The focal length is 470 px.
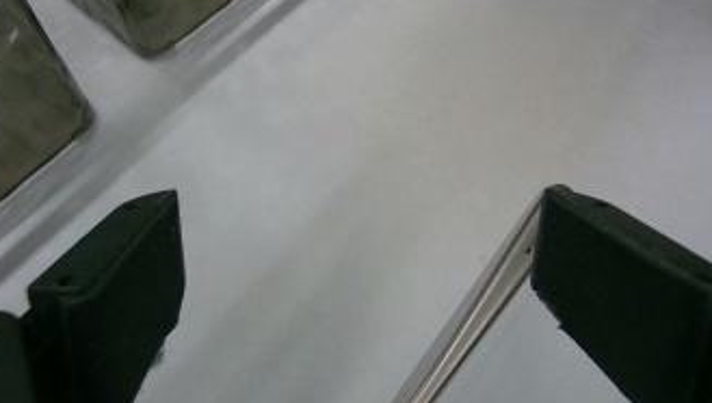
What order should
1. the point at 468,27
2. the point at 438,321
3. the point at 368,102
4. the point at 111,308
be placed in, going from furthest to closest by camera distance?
1. the point at 468,27
2. the point at 368,102
3. the point at 438,321
4. the point at 111,308

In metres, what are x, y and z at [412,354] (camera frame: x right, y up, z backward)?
(0.019, -0.053, -0.169)

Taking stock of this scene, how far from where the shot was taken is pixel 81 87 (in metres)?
0.191

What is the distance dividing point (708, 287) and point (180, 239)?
8.7 cm

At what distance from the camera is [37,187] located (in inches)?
6.78

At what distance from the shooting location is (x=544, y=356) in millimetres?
175

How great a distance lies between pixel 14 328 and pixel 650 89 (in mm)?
262

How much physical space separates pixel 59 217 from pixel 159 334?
114 mm

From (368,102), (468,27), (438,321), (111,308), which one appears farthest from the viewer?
(468,27)

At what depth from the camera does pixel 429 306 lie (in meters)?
0.176

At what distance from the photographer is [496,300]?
7.10 inches

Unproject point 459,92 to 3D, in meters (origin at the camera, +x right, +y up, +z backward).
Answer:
(0.047, 0.050, -0.217)

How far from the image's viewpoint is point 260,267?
0.567ft

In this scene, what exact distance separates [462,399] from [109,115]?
17.5cm

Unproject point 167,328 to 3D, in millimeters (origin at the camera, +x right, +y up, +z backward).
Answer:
(-36, -24, -89)

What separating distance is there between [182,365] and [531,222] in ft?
0.464

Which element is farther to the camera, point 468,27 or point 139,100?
point 468,27

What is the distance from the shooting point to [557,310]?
0.315 ft

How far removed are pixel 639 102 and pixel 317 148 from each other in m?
0.154

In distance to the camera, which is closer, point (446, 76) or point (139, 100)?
point (139, 100)

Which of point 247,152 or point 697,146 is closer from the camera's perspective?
point 247,152

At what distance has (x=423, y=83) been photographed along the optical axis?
0.216 metres

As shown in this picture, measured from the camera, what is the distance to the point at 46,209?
169 mm
